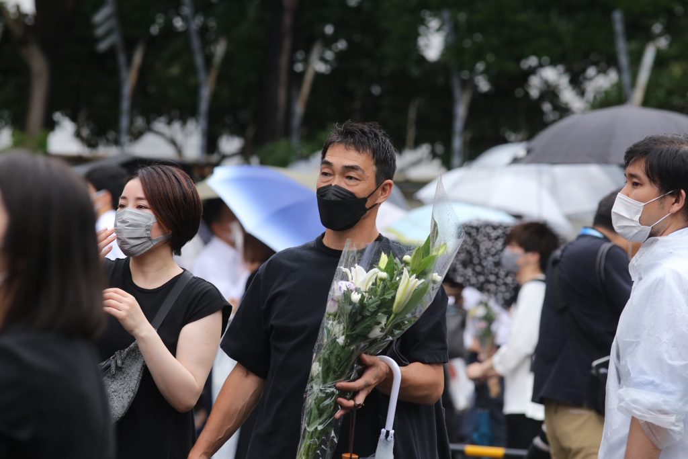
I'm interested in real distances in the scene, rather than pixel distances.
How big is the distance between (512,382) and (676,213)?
670 centimetres

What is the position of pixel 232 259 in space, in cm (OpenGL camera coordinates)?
(-79, -21, -1361)

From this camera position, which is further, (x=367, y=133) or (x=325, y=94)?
(x=325, y=94)

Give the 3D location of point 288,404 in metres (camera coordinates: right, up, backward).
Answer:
(-0.18, -0.58, -6.33)

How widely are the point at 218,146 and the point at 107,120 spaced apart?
2.54 meters

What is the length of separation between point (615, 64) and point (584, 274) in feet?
86.2

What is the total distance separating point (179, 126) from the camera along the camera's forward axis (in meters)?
42.9

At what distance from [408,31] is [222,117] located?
7.00 meters

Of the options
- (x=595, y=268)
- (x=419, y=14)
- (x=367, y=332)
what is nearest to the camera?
(x=367, y=332)

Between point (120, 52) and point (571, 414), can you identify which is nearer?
point (571, 414)

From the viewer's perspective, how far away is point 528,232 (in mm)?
13016

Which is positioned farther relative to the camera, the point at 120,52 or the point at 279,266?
the point at 120,52

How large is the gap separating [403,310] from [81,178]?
6.73 ft

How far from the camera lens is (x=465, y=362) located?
15.9m

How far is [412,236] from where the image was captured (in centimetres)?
1580

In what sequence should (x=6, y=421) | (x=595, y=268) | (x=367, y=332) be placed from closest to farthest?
1. (x=6, y=421)
2. (x=367, y=332)
3. (x=595, y=268)

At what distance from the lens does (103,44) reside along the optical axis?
35687 millimetres

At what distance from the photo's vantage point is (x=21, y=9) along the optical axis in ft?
119

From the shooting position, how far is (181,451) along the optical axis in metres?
6.66

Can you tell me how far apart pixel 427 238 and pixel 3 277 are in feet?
7.75

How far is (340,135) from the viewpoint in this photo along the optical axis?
266 inches

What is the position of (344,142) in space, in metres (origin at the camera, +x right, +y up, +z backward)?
(0.00, 0.30, -6.68)

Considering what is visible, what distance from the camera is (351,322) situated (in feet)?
18.8
